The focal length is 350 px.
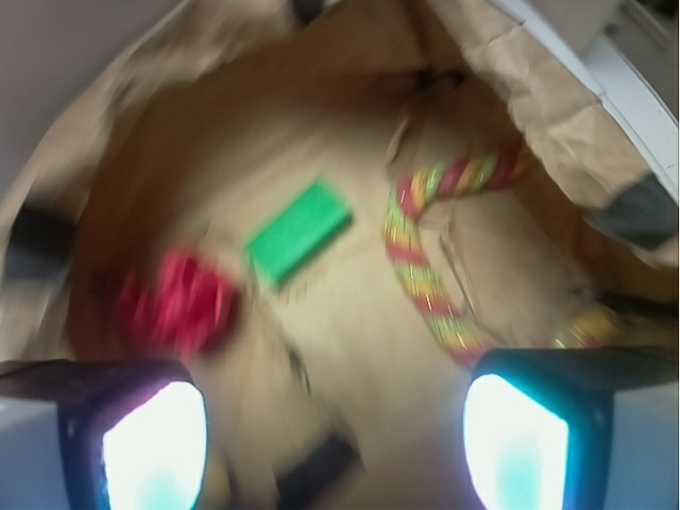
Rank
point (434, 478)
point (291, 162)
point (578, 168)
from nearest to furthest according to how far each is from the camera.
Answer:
1. point (578, 168)
2. point (434, 478)
3. point (291, 162)

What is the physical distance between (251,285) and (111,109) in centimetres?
11.6

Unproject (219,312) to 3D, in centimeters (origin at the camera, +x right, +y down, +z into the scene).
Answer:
(-5.5, 2.8, 18.6)

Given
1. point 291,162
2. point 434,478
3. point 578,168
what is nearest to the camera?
point 578,168

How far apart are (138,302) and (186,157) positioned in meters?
0.090

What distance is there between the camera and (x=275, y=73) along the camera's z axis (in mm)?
190

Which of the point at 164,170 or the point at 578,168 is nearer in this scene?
the point at 578,168

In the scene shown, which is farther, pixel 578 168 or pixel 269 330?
pixel 269 330

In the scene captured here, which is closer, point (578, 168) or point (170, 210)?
point (578, 168)

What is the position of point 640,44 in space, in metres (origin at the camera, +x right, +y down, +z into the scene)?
(0.214, -0.146, 0.203)

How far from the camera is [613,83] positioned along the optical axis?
0.200m

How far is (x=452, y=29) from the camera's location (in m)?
0.107

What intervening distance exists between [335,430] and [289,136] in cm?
17.7

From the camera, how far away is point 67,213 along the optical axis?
0.465 feet

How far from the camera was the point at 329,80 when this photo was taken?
0.211 metres

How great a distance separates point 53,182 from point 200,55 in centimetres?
8.2

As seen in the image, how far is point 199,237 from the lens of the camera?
222 mm

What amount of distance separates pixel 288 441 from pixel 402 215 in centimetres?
14.3

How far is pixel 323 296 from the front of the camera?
0.207 meters

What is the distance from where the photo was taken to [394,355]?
19.5 centimetres

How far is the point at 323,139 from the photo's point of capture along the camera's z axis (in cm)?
22.0

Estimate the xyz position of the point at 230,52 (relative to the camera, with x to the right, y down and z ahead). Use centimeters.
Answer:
(-4.1, -9.1, 14.9)

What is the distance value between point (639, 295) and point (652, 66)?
179mm
